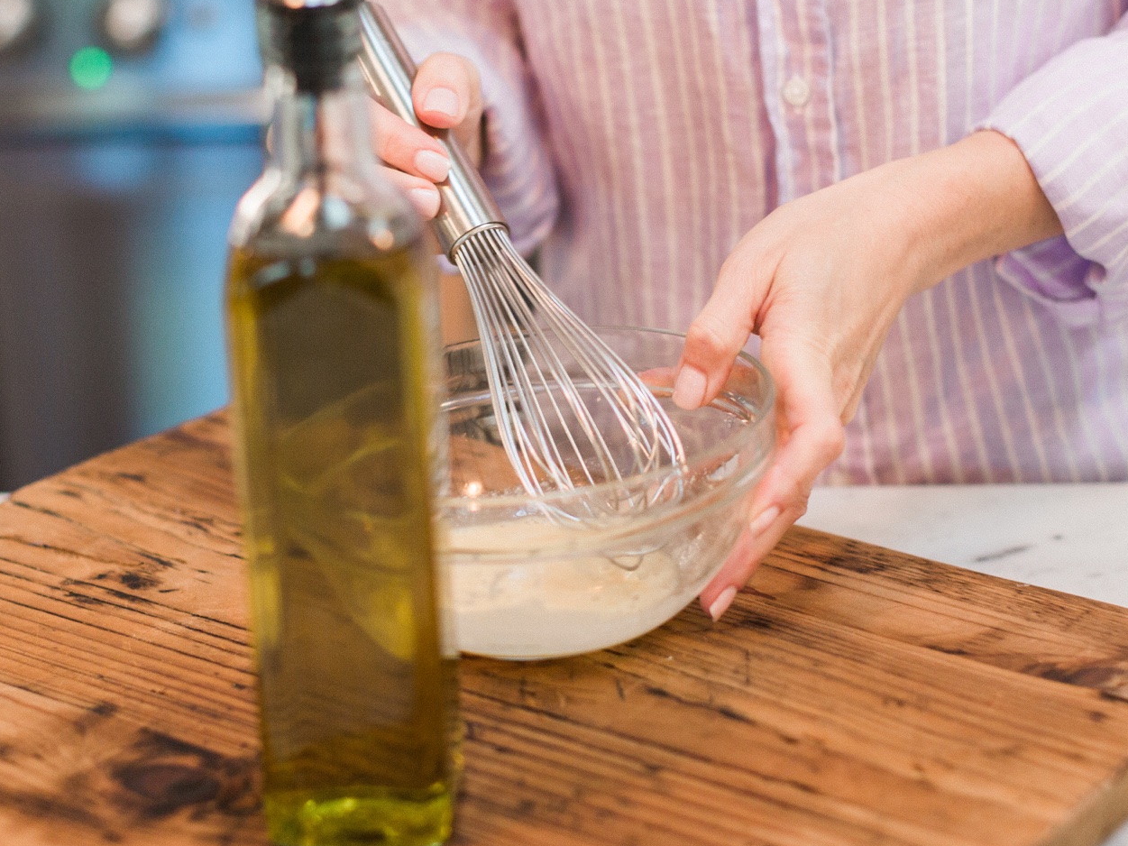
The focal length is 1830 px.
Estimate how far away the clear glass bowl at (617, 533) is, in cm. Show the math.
Edges: (447, 444), (774, 444)
Actual span ~ 11.9 cm
Span in the image = 774 - 447 = 327 px
Distance from the camera = focal length * actual span / span in the image = 1830 * 11.9 / 327 = 66.6 cm
